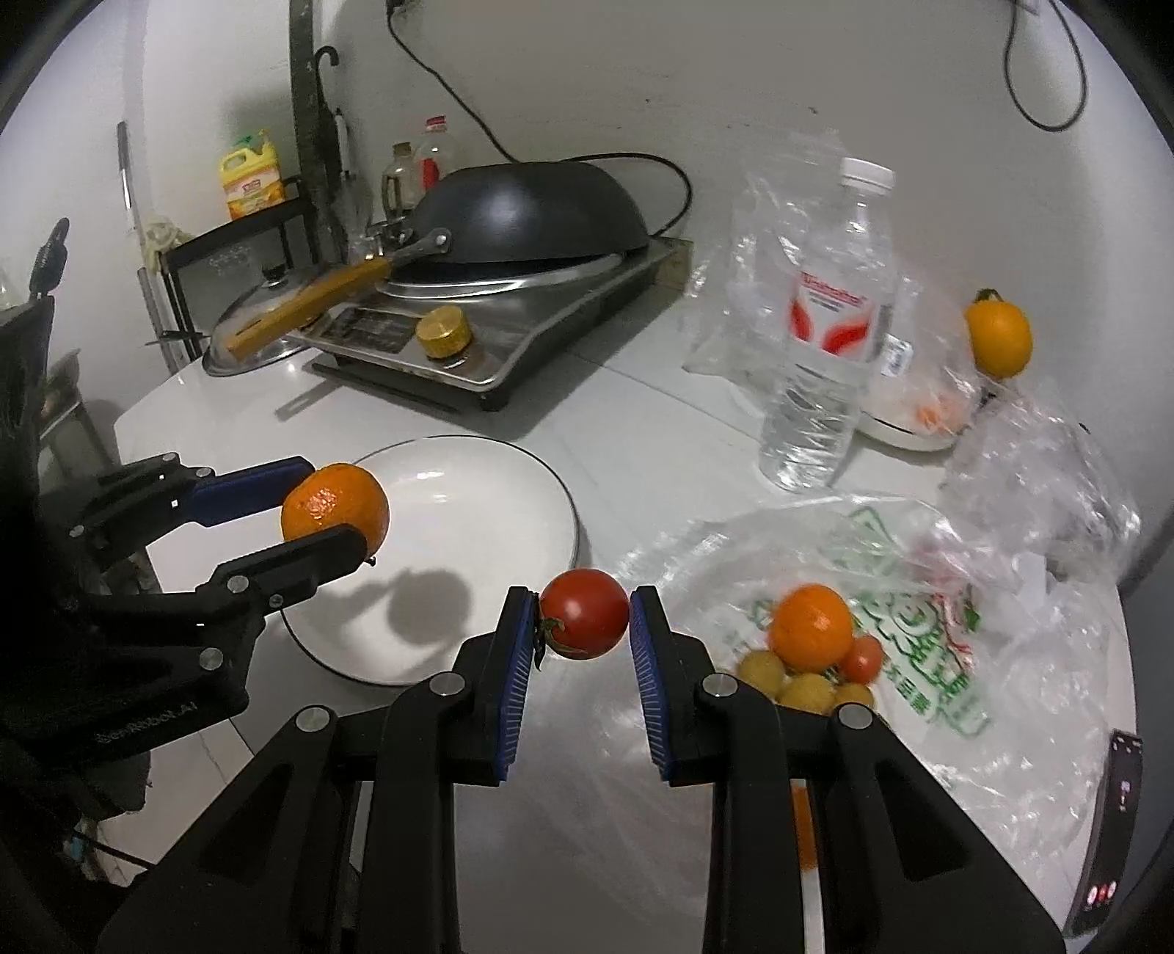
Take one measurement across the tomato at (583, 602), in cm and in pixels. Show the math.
Actual span: about 2.5 cm
Endpoints: (580, 568), (589, 659)
Apparent span = sqrt((589 - 580)^2 + (659 - 568)^2) = 91 px
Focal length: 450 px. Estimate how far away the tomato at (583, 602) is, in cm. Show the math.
Depth = focal length * actual span / apparent span = 450 * 2.5 / 91 = 12.4 cm
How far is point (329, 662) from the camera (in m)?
0.18
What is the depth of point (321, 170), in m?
0.73
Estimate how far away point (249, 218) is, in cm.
63.9
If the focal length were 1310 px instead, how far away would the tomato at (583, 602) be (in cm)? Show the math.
Depth = focal length * actual span / apparent span = 1310 * 2.5 / 91 = 36.0 cm
